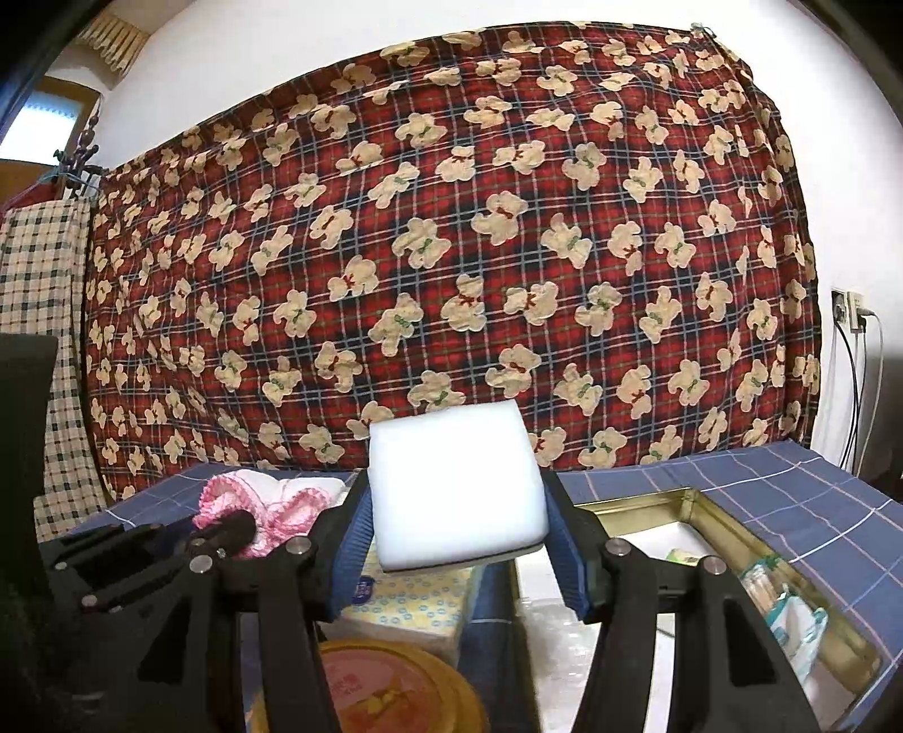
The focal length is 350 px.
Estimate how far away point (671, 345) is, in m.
0.439
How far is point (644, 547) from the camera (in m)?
0.262
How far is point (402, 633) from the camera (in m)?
0.159
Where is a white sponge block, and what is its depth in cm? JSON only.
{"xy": [456, 482], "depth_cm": 10.9}
